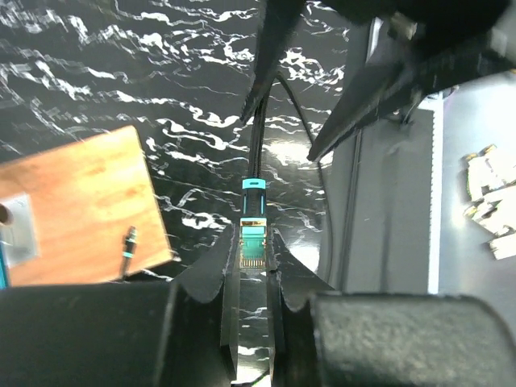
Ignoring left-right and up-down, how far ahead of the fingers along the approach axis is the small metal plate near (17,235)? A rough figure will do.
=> around 16 cm
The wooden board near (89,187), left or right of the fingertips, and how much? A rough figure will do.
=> left: 25 cm
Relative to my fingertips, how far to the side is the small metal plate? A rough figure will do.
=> left: 34 cm
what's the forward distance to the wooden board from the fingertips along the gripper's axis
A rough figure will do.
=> around 23 cm
